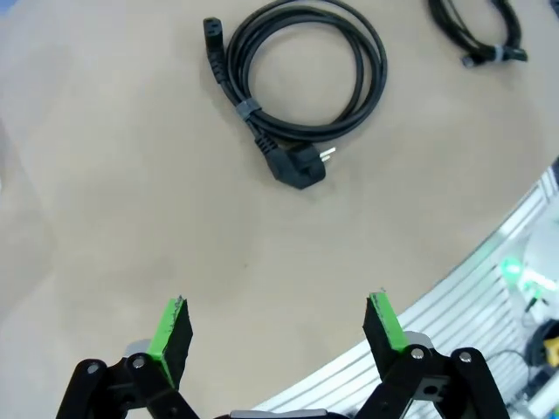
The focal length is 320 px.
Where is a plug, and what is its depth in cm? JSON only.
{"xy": [298, 166], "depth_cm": 25.7}
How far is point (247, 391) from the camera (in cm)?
31.0
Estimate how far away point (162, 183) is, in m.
0.280
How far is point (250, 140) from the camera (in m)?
0.283
